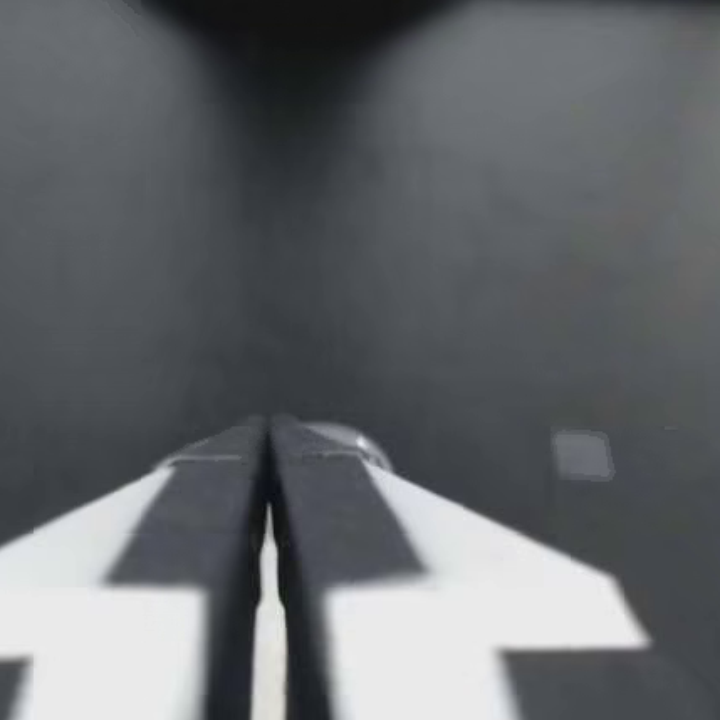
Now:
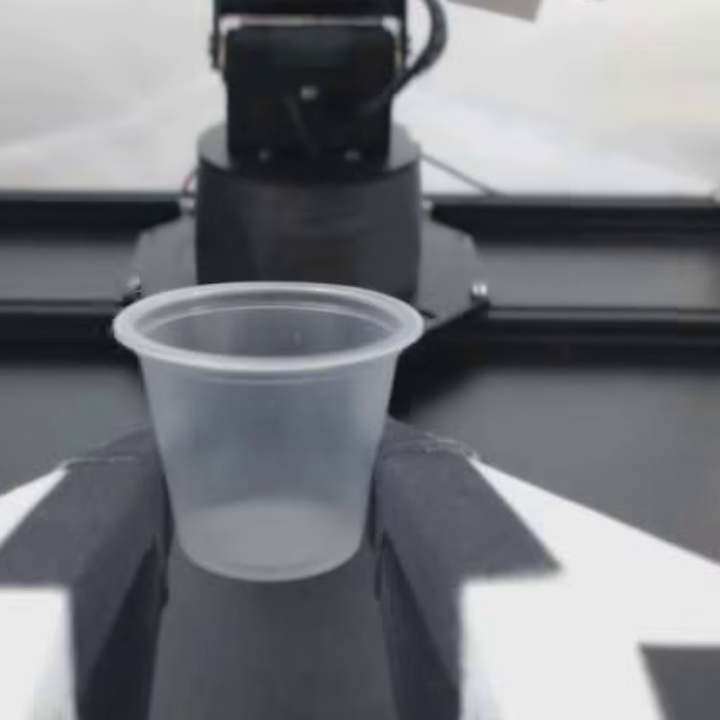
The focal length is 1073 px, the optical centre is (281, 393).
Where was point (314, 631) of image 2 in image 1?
[295, 235]
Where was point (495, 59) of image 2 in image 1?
out of view
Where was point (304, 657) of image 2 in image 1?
[285, 257]
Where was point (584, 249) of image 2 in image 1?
out of view
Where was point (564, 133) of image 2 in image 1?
out of view
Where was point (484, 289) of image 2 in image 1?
out of view
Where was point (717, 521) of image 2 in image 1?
[677, 144]
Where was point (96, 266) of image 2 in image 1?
out of view
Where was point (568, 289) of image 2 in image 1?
out of view
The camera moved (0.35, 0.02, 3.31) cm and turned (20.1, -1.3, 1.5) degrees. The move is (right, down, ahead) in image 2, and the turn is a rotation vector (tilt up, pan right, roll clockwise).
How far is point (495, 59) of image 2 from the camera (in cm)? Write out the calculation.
Same point in image 1: out of view, so can't triangulate
Depth: about 79.3 cm
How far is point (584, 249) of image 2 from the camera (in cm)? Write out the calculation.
Same point in image 1: out of view, so can't triangulate
Depth: about 67.8 cm
